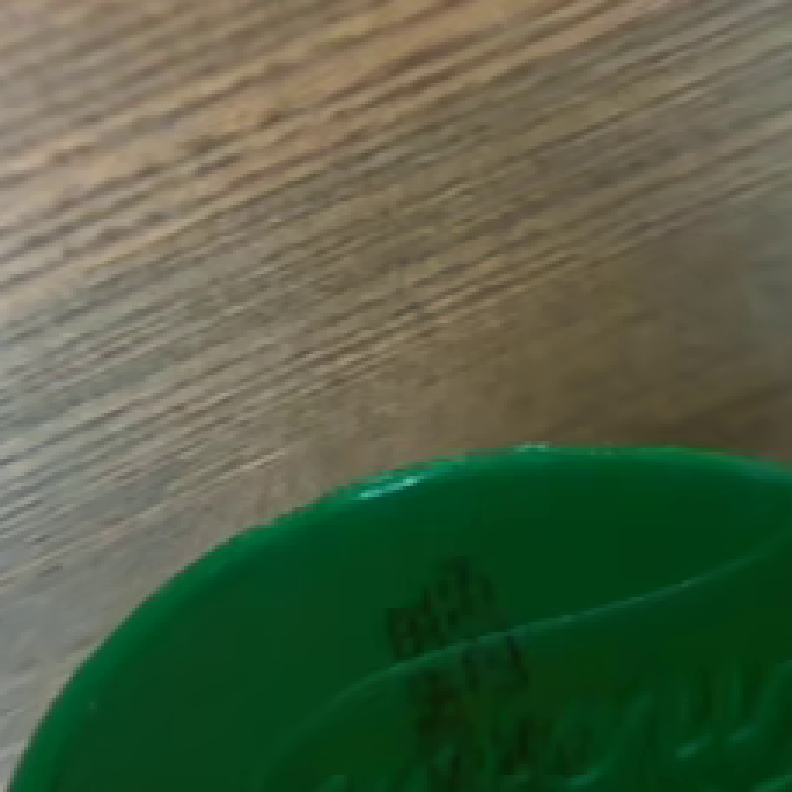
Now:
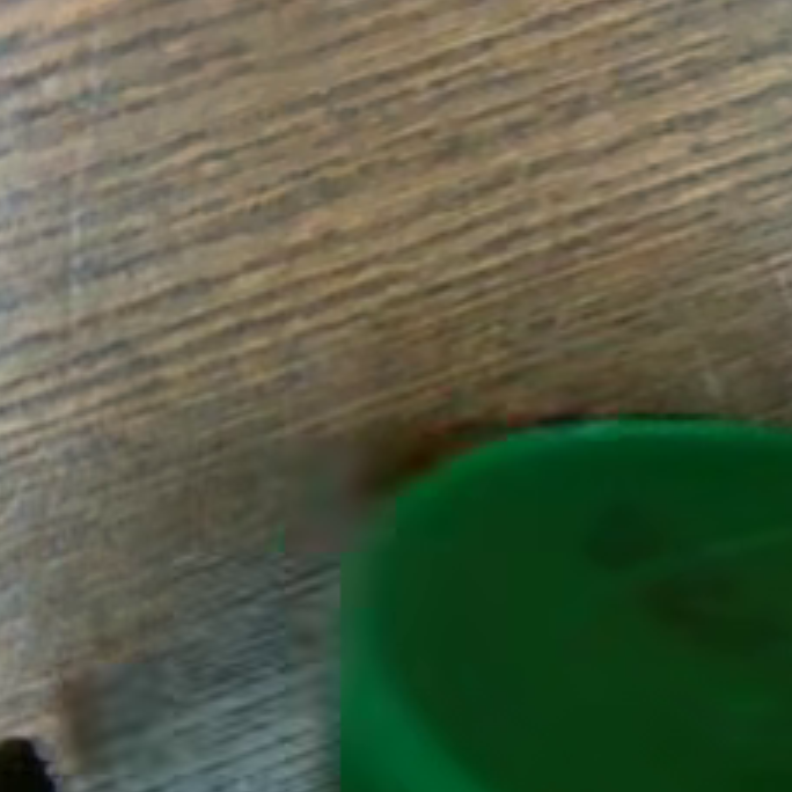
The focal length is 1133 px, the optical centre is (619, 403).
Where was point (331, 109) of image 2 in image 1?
[532, 163]
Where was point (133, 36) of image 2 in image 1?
[421, 129]
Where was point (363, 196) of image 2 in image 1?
[551, 213]
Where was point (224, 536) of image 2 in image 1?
[471, 432]
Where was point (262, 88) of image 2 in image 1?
[493, 153]
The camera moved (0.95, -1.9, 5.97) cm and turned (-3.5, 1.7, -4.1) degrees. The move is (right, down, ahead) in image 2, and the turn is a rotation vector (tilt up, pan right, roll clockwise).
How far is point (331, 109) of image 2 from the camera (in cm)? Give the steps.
Same point in image 1: (532, 163)
Lens distortion: small
Without the rotation = (532, 163) rotated by (3.5, -1.7, 4.1) degrees = (517, 82)
Shift in x = 517 - 331 = 186 px
Pixels from centre = 517 - 619 = -102 px
Depth = (focal length × move right - pixels from centre × move ahead) / shift = (1133 × 0.95 - (-102) × 5.97) / 186 = (1076.35 - (-608.94)) / 186 = 1685.29 / 186 = 9.1 cm
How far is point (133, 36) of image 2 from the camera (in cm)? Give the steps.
Same point in image 1: (421, 129)
Lens distortion: small
Without the rotation = (421, 129) rotated by (3.5, -1.7, 4.1) degrees = (406, 38)
Shift in x = 406 - 133 = 273 px
Pixels from centre = 406 - 619 = -213 px
Depth = (focal length × move right - pixels from centre × move ahead) / shift = (1133 × 0.95 - (-213) × 5.97) / 273 = (1076.35 - (-1271.61)) / 273 = 2347.96 / 273 = 8.6 cm
